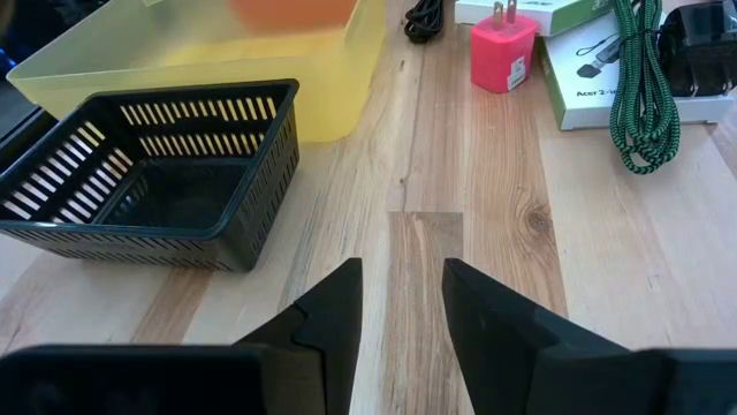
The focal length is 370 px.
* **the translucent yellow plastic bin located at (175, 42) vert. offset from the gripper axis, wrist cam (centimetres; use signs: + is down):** -9.0
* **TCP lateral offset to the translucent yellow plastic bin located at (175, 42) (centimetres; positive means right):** -22.1
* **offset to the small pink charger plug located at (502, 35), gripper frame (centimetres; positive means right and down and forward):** (7.3, -8.0, 16.3)
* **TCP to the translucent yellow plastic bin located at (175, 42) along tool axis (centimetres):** 33.7
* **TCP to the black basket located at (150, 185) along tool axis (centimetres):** 15.1
